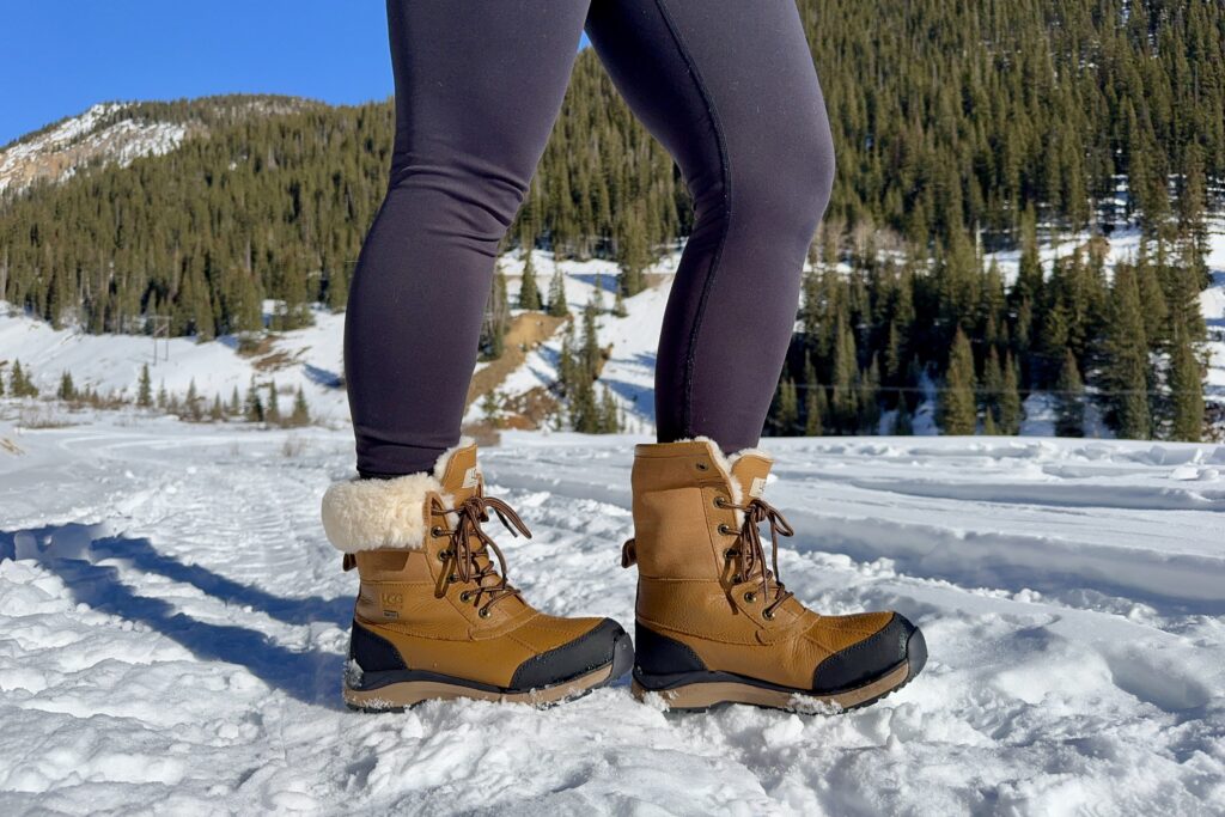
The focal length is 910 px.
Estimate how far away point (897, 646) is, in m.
0.835
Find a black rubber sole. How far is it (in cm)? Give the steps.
Pixel: (773, 691)
Edge pixels: (635, 696), (920, 671)
Apparent size = √((920 − 635)² + (696 − 671)²) = 286 px
Real size ≈ 27.2 cm
Distance from the camera = focal length × real size ÷ apparent size = 910 × 27.2 ÷ 286 = 86.5 cm
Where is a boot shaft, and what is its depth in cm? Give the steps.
Pixel: (420, 552)
Edge pixels: (364, 480), (489, 636)
Apparent size = √((489 − 364)² + (636 − 480)²) = 200 px
Real size ≈ 20.0 cm
Distance from the camera = focal length × real size ÷ apparent size = 910 × 20.0 ÷ 200 = 91.0 cm
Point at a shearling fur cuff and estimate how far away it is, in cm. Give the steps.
Pixel: (385, 508)
Edge pixels: (327, 535), (474, 444)
Apparent size = √((474 − 327)² + (535 − 444)²) = 173 px
Real size ≈ 16.9 cm
Distance from the camera = focal length × real size ÷ apparent size = 910 × 16.9 ÷ 173 = 88.9 cm
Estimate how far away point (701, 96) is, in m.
0.930
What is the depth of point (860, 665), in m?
0.829
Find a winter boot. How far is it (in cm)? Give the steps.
Pixel: (452, 598)
Edge pixels: (327, 491), (570, 696)
Apparent size = √((570 − 327)² + (696 − 491)²) = 318 px
Real size ≈ 31.3 cm
Distance from the camera = focal length × real size ÷ apparent size = 910 × 31.3 ÷ 318 = 89.6 cm
